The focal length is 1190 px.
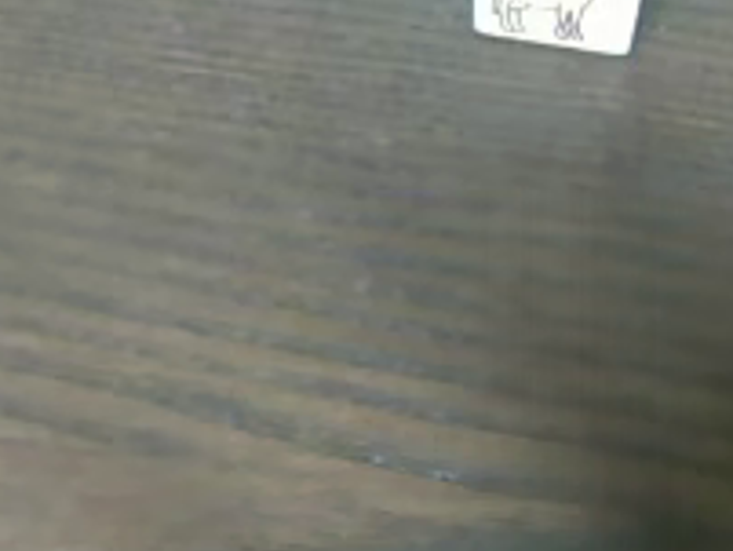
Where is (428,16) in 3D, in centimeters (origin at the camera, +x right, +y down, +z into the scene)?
(1.3, -5.0, 23.4)

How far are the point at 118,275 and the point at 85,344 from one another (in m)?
0.014

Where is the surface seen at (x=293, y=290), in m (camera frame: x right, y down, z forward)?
(-0.012, 0.003, 0.205)

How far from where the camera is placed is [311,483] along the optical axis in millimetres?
186

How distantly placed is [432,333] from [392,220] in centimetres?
2.3

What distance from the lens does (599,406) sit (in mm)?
190

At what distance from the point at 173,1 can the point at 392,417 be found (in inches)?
3.86

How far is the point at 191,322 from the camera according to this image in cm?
20.2

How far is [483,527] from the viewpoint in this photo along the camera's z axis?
0.181 metres

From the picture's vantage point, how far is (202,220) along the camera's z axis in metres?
0.213

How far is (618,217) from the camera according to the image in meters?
0.208

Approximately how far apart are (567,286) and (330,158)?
0.162 ft

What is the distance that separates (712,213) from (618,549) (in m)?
0.065

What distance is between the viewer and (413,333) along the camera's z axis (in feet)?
0.653

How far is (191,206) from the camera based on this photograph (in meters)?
0.214

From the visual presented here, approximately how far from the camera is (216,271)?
0.679 feet

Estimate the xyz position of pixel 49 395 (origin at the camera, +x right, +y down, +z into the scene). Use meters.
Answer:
(-0.051, 0.020, 0.197)

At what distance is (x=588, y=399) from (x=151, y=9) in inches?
4.54
